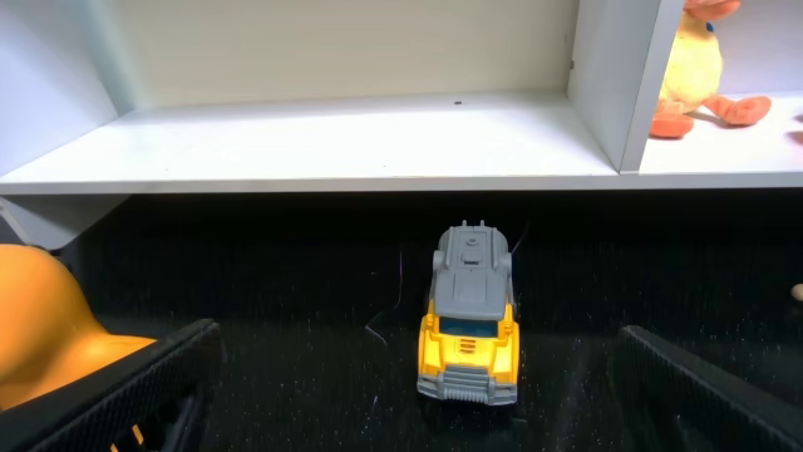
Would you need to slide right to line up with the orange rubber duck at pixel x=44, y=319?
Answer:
nope
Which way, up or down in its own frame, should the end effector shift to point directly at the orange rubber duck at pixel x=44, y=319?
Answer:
down
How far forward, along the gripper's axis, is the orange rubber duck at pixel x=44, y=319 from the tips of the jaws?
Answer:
62 mm
